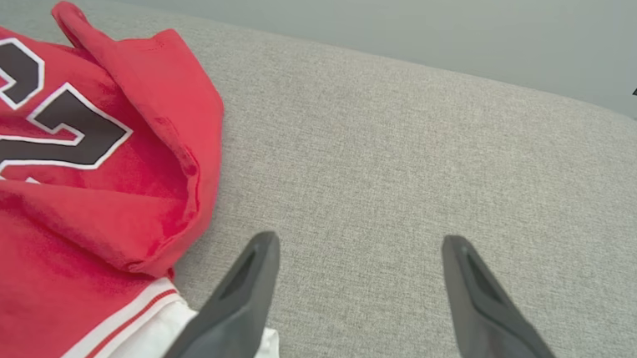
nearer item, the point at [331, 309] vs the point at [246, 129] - The point at [331, 309].
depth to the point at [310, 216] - 23.9 cm.
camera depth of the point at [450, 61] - 61.4 cm.
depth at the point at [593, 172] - 30.7 cm.
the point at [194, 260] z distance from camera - 21.3 cm.
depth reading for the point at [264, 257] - 9.5 cm.
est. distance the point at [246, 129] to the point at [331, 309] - 14.2 cm.
